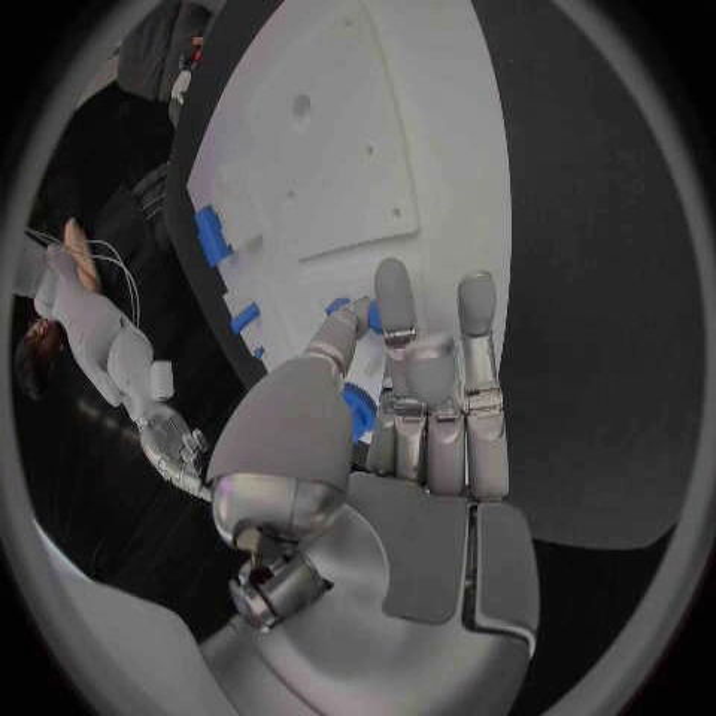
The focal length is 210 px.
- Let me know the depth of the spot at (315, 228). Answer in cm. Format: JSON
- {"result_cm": 13.4}
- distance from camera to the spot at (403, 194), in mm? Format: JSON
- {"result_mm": 94}
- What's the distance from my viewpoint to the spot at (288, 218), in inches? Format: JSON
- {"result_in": 5.6}
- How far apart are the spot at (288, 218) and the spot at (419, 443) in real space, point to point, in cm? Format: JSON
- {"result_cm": 15.8}
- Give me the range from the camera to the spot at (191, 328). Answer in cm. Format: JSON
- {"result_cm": 77.3}
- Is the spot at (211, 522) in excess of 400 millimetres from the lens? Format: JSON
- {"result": true}
